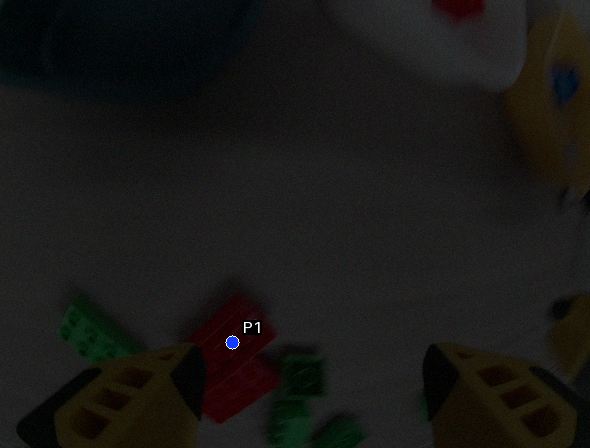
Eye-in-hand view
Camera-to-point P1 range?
17.2 cm
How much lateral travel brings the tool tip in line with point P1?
left: 4.4 cm
